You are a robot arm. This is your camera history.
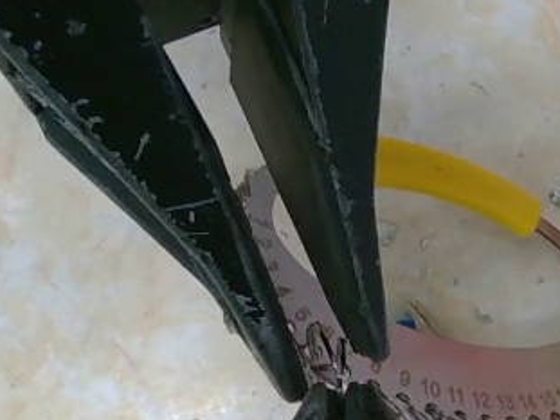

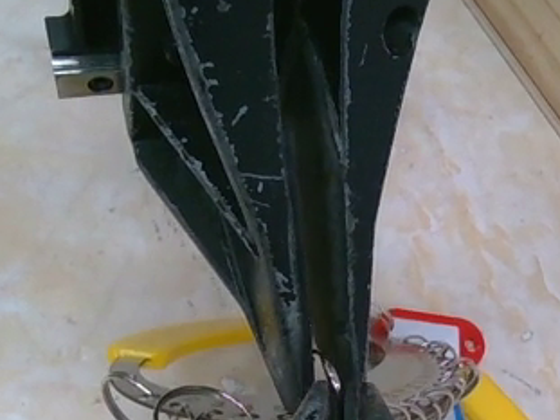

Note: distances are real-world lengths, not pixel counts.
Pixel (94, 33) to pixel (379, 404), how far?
10.9cm.
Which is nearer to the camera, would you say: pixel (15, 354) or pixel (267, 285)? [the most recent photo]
Pixel (267, 285).
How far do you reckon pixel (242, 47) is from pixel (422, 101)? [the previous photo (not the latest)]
13.0cm.
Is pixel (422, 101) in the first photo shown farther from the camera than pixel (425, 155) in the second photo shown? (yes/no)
No.
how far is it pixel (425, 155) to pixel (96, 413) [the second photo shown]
18.5cm.
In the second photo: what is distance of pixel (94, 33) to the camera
17.5cm.
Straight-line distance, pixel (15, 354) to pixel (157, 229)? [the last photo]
6.9cm.
